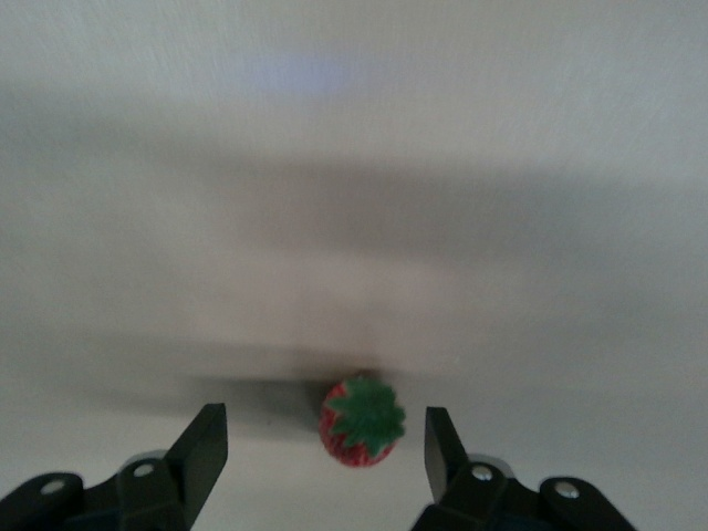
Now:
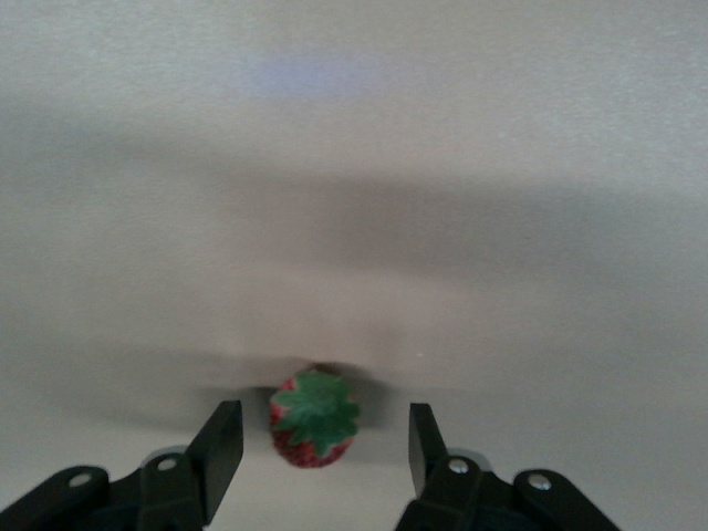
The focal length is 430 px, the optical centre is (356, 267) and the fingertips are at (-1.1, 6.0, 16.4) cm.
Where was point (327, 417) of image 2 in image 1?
[380, 420]
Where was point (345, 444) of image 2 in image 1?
[393, 445]
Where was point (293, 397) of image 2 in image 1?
[347, 403]
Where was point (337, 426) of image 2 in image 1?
[389, 429]
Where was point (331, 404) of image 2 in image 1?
[382, 409]
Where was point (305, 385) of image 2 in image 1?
[358, 392]
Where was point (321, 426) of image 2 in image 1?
[374, 429]
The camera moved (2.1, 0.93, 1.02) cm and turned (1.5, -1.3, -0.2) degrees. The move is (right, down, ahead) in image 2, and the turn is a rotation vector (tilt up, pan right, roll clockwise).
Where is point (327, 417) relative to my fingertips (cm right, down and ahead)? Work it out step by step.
Same point in image 1: (380, 420)
Lens distortion: small
Corrected for the turn = (380, 420) rotated by (-1.5, 1.3, 0.2) degrees = (390, 433)
Shift in x = 390 - 327 = 63 px
Pixels from centre = 390 - 356 = 34 px
Depth = (focal length · move right - pixels from centre · move ahead) / shift = (430 · 2.1 - 34 · 1.02) / 63 = (903 - 34.68) / 63 = 868.32 / 63 = 13.8 cm
Right of the camera = (x - centre x) · depth / focal length = (327 - 356) · 13.8 / 430 = -0.9 cm
Down from the camera = (y - centre y) · depth / focal length = (417 - 267) · 13.8 / 430 = 4.8 cm
Offset = (right, down, depth) - fingertips = (-0.9, 4.8, 13.8) - (-1.1, 6.0, 16.4) = (0.2, -1.2, -2.6) cm
If I closed now, would that point be between the fingertips? maybe
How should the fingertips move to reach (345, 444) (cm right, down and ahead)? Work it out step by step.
Same point in image 1: (393, 445)
Lens distortion: small
Corrected for the turn = (393, 445) rotated by (-1.5, 1.3, 0.2) degrees = (403, 459)
Shift in x = 403 - 345 = 58 px
Pixels from centre = 403 - 356 = 47 px
Depth = (focal length · move right - pixels from centre · move ahead) / shift = (430 · 2.1 - 47 · 1.02) / 58 = (903 - 47.94) / 58 = 855.06 / 58 = 14.7 cm
Right of the camera = (x - centre x) · depth / focal length = (345 - 356) · 14.7 / 430 = -0.4 cm
Down from the camera = (y - centre y) · depth / focal length = (444 - 267) · 14.7 / 430 = 6.1 cm
Offset = (right, down, depth) - fingertips = (-0.4, 6.1, 14.7) - (-1.1, 6.0, 16.4) = (0.7, 0.1, -1.7) cm
If I closed now, would that point be between the fingertips? yes
